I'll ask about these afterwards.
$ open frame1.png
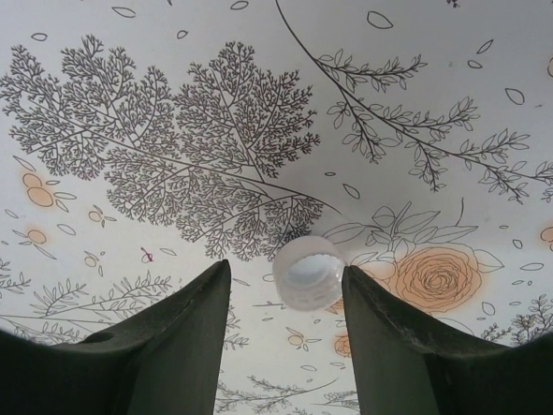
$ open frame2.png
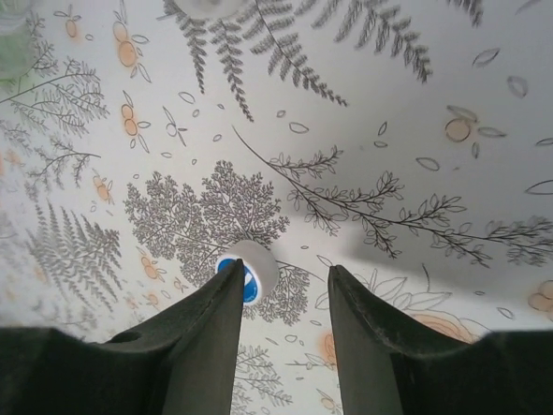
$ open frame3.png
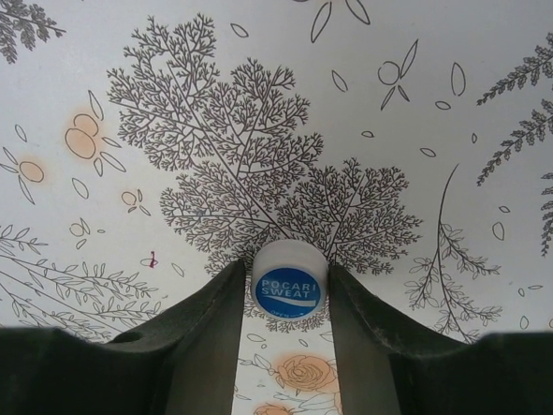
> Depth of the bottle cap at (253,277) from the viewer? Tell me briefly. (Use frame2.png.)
Along the camera's viewing axis, the bottle cap at (253,277) is 17.5 centimeters out.
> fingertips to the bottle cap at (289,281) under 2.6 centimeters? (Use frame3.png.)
yes
